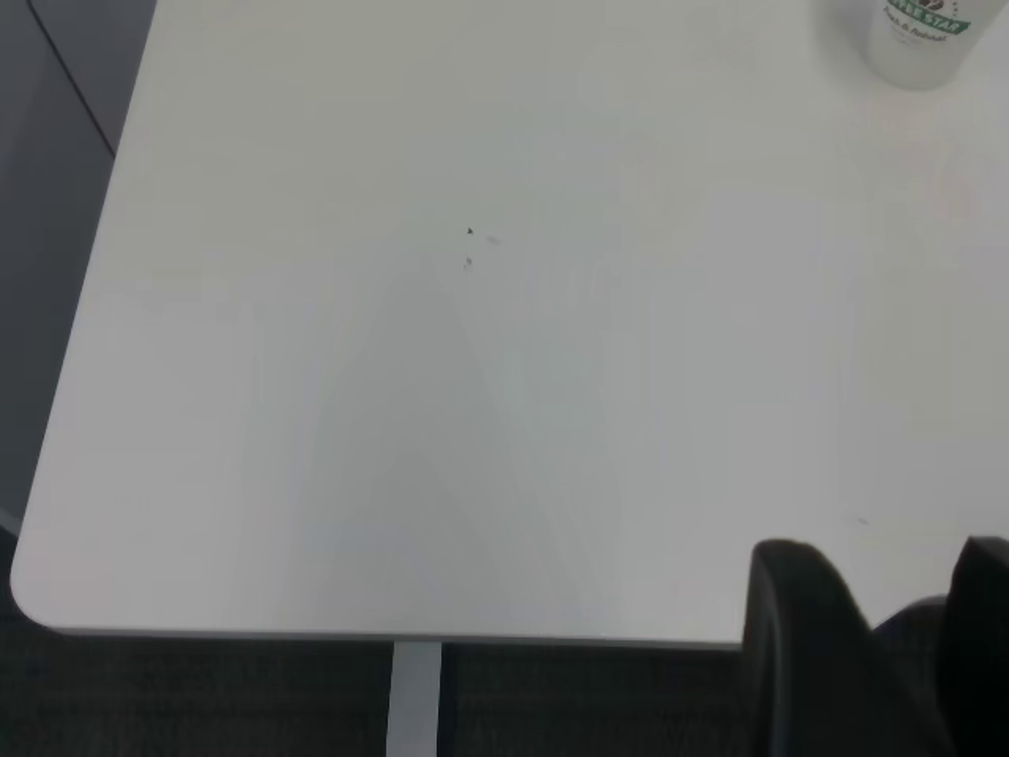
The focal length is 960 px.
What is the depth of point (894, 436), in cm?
50.6
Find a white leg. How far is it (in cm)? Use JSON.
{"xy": [412, 734], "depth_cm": 119.0}
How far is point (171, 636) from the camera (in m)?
0.47
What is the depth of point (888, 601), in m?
0.47
